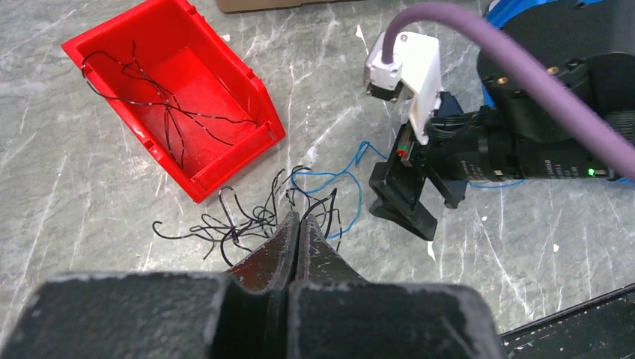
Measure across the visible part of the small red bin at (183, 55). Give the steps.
Physical size ~ 11.9 cm
Opposite edges: (129, 127), (227, 46)
Size in the image = sqrt((227 - 129)**2 + (127 - 46)**2) = 127 px
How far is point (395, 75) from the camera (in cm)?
21.5
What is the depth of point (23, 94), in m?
0.345
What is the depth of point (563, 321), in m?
0.395
